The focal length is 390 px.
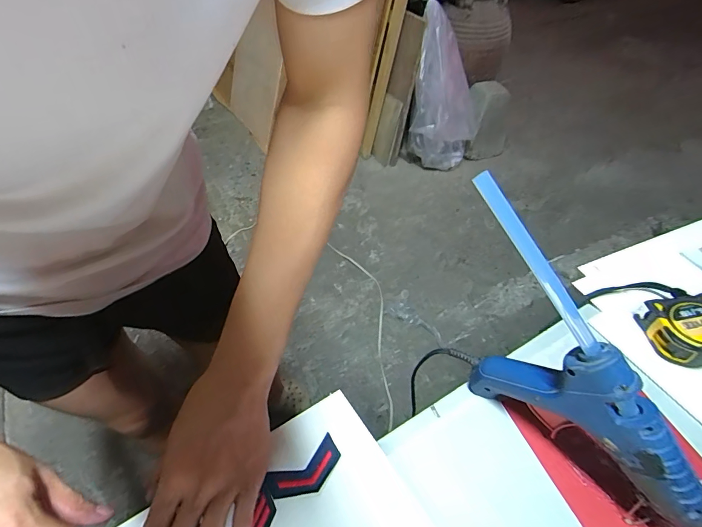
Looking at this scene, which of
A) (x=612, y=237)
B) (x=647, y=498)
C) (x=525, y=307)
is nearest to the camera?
(x=647, y=498)

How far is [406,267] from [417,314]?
22.1cm

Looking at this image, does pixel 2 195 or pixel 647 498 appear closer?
pixel 2 195

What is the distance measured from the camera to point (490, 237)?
182.3 centimetres

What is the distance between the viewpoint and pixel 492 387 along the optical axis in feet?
1.221

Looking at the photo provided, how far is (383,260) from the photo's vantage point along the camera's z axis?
1486 mm

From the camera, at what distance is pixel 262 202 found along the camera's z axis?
1.073 feet

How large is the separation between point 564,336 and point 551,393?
0.135 m

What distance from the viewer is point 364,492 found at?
328mm

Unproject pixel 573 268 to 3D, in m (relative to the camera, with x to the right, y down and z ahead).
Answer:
(0.808, 0.016, 1.521)

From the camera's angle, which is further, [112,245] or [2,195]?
[112,245]

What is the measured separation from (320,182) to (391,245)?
124.0 centimetres

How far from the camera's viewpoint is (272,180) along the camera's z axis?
0.322 metres

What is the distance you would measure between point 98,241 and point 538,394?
40.4 cm

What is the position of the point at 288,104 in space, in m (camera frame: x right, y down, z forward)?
(-0.052, -0.128, 0.314)

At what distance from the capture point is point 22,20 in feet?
0.474

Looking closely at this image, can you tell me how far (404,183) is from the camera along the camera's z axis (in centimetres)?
180.6

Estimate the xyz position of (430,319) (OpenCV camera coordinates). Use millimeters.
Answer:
(255, 183, 1315)

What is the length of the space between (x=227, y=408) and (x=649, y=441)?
29.9 cm

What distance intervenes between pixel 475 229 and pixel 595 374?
157.4 centimetres

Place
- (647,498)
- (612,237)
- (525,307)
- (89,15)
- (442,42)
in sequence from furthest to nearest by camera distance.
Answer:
(612,237), (442,42), (525,307), (647,498), (89,15)

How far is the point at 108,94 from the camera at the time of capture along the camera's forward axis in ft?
0.629

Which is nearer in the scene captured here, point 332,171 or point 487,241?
point 332,171
